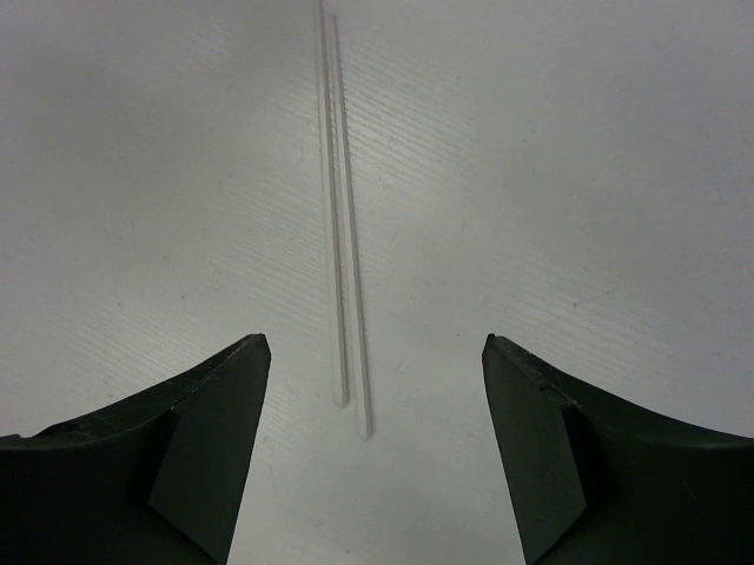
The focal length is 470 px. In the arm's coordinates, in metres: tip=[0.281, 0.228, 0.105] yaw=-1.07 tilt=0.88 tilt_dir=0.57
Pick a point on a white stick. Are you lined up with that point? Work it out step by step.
White stick: at (357, 358)
Going straight down, the gripper lands at: (393, 323)
Offset right in the image ≈ -0.020 m
Offset up in the image ≈ -0.018 m
Image right, in the arm's axes = (cos(yaw), sin(yaw)) = (cos(-1.07), sin(-1.07)) = (0.480, -0.877)
Image up, in the arm's axes = (-sin(yaw), cos(yaw)) = (0.877, 0.480)
Move = offset right × image right + offset up × image up = -0.020 × (0.480, -0.877) + (-0.018) × (0.877, 0.480) = (-0.025, 0.009) m
Goal = tip + move = (0.281, 0.228) + (-0.025, 0.009) = (0.256, 0.237) m
Distance to move = √((-0.025)² + 0.009²) = 0.027 m
Lined up (within 0.02 m)? 0.027 ≥ 0.02, so no
